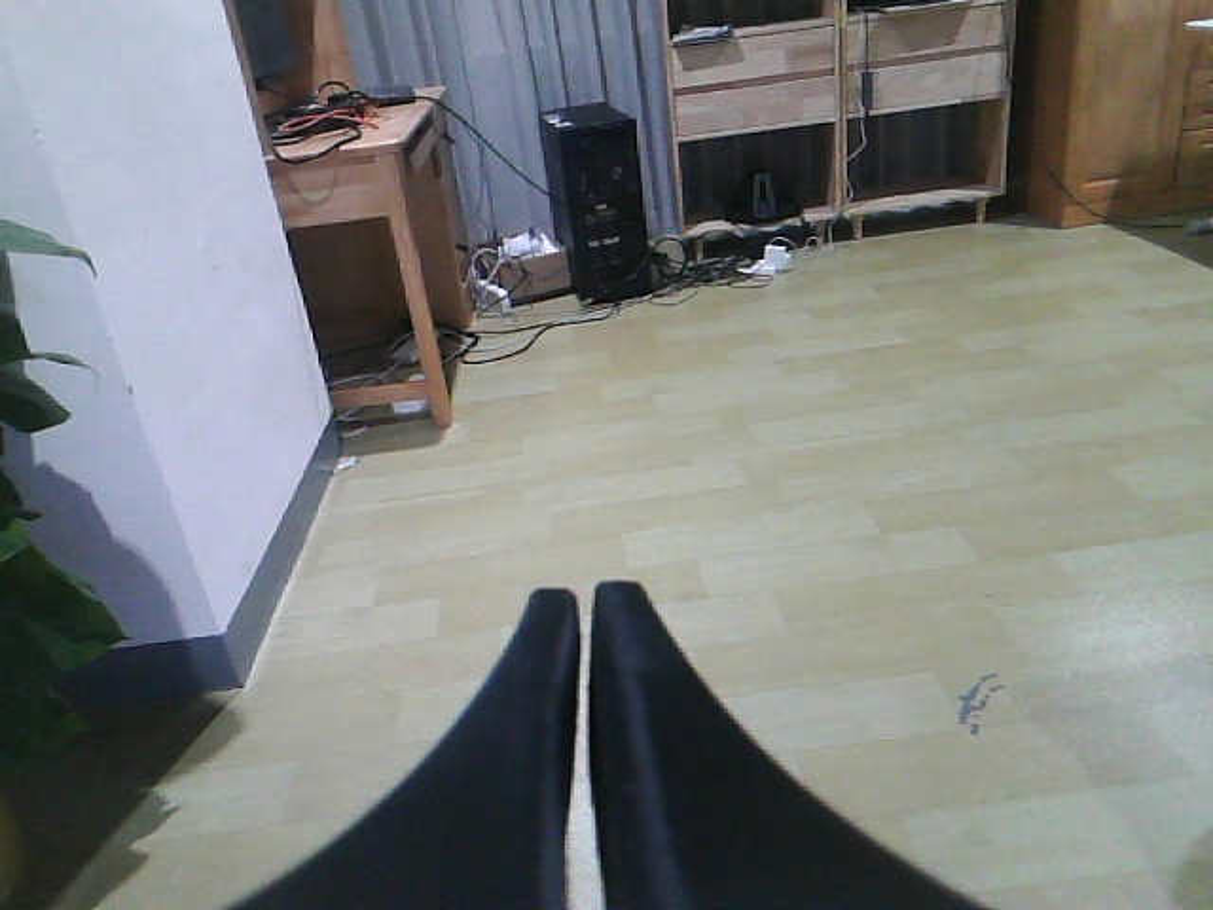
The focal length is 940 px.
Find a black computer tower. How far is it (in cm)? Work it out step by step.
Pixel: (596, 201)
Opposite edges: (585, 105), (614, 300)
Span in pixels = √((614 - 585)² + (300 - 105)²) = 197 px
True span ≈ 65.6 cm
Distance = focal length · true span / span in pixels = 940 · 65.6 / 197 = 313.0 cm
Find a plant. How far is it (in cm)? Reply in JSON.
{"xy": [29, 569], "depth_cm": 101.9}
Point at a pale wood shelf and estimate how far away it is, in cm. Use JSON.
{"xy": [834, 86], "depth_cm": 322.5}
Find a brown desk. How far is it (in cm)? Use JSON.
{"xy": [370, 171], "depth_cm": 217.6}
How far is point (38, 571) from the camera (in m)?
1.028
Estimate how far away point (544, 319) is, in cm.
312.8
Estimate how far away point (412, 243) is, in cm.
225.0
